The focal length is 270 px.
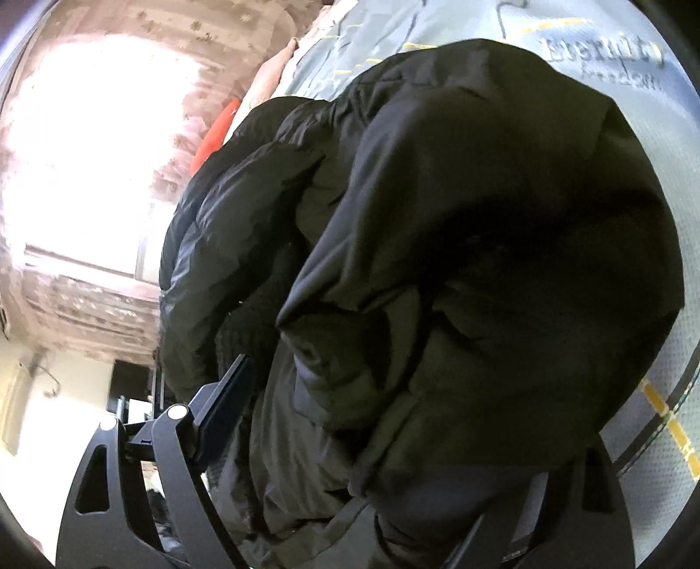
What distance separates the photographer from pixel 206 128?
3.752 ft

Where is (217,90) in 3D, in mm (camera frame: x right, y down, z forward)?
(-684, -1046, 1044)

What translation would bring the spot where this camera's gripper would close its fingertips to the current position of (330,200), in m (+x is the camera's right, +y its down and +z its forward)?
(-0.010, -0.090, 0.033)

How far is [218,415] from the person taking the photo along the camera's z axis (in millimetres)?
74

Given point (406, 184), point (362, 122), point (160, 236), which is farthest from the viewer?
point (160, 236)

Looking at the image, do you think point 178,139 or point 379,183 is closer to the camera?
point 379,183

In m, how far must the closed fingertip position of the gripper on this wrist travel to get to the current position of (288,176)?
0.13

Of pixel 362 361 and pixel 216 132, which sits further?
pixel 216 132

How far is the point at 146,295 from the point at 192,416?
6.043 feet

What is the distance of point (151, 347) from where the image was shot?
1.60 m

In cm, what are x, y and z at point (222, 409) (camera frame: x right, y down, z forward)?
(-4.1, 4.1, 7.7)

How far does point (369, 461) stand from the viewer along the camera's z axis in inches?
3.34

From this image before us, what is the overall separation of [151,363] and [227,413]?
2.30 meters

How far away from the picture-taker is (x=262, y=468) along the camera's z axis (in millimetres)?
156

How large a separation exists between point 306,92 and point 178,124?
3.636ft

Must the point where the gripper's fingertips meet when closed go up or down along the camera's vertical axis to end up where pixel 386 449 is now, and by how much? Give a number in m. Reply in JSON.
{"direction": "down", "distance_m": 0.022}

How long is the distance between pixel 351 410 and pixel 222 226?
160 millimetres

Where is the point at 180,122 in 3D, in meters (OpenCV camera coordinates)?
(-0.882, -0.875, 1.053)

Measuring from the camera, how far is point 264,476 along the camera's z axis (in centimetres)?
15.1

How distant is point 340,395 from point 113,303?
6.246ft

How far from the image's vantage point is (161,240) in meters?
1.38

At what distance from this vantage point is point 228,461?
174 millimetres

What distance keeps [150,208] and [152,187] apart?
15.6cm

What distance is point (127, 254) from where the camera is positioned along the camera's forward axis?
1368 millimetres

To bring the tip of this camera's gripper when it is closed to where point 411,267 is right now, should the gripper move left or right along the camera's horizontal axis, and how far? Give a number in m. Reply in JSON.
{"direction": "right", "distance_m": 0.019}

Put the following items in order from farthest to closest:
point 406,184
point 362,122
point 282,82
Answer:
point 282,82
point 362,122
point 406,184

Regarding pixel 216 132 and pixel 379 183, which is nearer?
pixel 379 183
